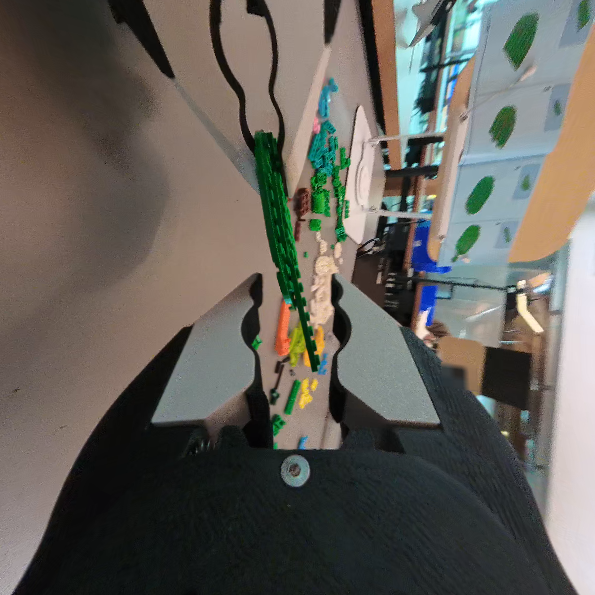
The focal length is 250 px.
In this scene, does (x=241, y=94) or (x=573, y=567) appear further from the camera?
(x=573, y=567)

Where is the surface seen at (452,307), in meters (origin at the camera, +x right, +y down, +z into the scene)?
(2.180, 0.137, 3.508)

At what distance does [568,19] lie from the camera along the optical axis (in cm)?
31.0

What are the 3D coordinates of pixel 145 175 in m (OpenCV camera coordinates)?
(-0.086, -0.068, 0.140)

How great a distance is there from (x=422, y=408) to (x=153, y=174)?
0.17m

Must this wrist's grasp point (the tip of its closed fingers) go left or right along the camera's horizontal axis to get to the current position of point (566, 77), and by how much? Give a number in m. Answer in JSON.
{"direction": "right", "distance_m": 0.363}

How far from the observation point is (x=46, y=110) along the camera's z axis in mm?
103

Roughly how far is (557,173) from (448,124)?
0.20 metres

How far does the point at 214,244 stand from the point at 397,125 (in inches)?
23.79

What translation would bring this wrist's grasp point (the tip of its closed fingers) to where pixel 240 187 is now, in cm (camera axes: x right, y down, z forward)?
(-4.7, -7.9, 5.7)

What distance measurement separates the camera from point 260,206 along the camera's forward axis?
0.24 metres

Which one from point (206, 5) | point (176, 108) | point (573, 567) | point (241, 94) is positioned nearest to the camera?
point (206, 5)

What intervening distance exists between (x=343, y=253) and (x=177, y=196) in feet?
1.23

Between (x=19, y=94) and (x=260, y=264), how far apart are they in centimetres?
17.5

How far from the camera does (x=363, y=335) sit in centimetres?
9.0

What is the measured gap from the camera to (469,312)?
3432 millimetres

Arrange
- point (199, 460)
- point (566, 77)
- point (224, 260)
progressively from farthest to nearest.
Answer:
point (566, 77)
point (224, 260)
point (199, 460)

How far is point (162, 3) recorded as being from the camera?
0.276ft

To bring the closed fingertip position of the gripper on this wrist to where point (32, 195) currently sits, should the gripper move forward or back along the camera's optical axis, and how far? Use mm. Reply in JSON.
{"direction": "back", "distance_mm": 51}

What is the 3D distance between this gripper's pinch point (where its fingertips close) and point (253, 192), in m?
0.12

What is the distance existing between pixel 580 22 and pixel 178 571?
0.60 meters

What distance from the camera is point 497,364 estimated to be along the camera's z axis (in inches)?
54.35

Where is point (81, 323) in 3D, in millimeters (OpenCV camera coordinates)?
(-107, 13, 124)

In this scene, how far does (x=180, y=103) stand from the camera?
0.15 metres

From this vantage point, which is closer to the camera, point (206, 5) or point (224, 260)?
point (206, 5)

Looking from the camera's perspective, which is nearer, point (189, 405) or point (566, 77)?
point (189, 405)

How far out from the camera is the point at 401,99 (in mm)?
554
